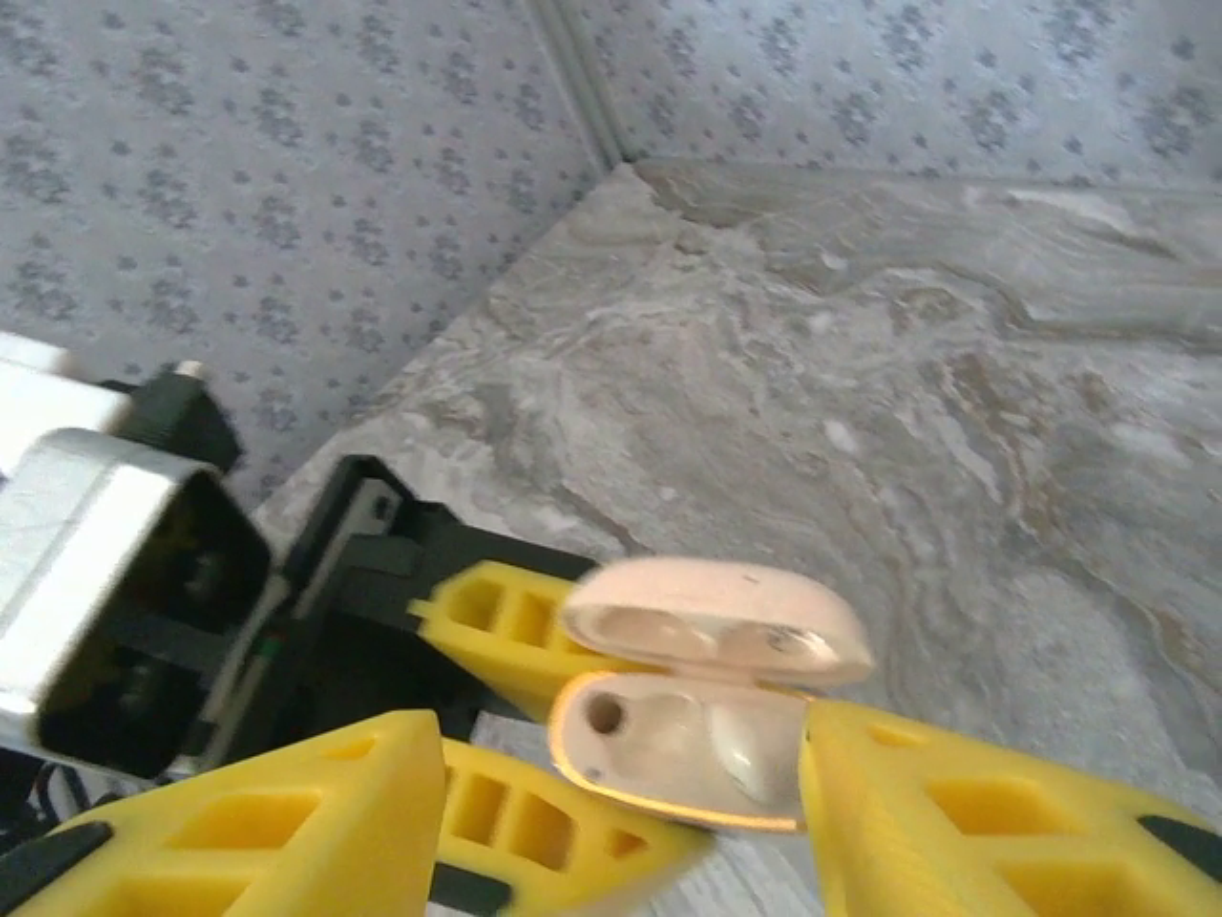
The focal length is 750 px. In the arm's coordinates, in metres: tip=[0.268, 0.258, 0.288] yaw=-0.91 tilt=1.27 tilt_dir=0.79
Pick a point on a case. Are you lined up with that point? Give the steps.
Case: pixel (707, 746)
Spot straight below the gripper: (705, 830)
Error right in the image ≈ 0.002 m
Error up in the image ≈ 0.012 m
Image right, in the arm's axes = (cos(yaw), sin(yaw)) = (cos(-0.91), sin(-0.91)) = (0.614, -0.790)
Image up, in the arm's axes = (-sin(yaw), cos(yaw)) = (0.790, 0.614)
Move = error right · image right + error up · image up = 0.002 · (0.614, -0.790) + 0.012 · (0.790, 0.614) = (0.011, 0.006) m
Goal = tip + move = (0.268, 0.258) + (0.011, 0.006) = (0.279, 0.264) m
Distance to move = √(0.011² + 0.006²) = 0.013 m
Lined up (within 0.02 m)? 0.013 < 0.02, so yes
